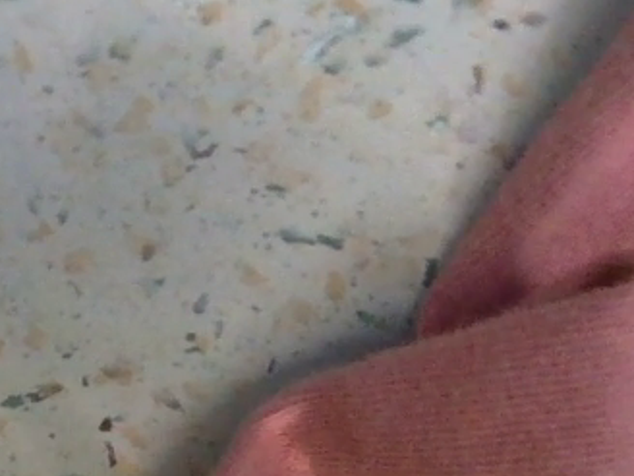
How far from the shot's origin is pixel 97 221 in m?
0.071

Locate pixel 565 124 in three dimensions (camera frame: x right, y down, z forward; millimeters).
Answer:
(22, -10, 71)

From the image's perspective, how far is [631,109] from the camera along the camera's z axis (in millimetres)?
70

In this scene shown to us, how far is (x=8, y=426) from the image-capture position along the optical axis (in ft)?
0.258

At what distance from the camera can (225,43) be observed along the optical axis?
0.066m

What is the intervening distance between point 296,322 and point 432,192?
1.9 centimetres

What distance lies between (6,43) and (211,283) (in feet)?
0.095

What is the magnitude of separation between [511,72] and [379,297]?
24 mm

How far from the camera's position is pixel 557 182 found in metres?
0.072

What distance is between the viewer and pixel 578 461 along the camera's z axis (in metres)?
0.071

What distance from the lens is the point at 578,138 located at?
71 mm

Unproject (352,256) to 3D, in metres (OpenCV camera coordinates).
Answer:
(0.003, 0.002, 0.076)

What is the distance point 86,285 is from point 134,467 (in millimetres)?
23

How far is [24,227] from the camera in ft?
0.231

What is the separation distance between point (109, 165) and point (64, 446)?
0.109ft

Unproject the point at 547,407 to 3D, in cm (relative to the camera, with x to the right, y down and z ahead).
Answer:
(2.1, 1.6, 7.1)

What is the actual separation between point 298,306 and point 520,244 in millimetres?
22

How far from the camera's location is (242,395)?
3.16 inches
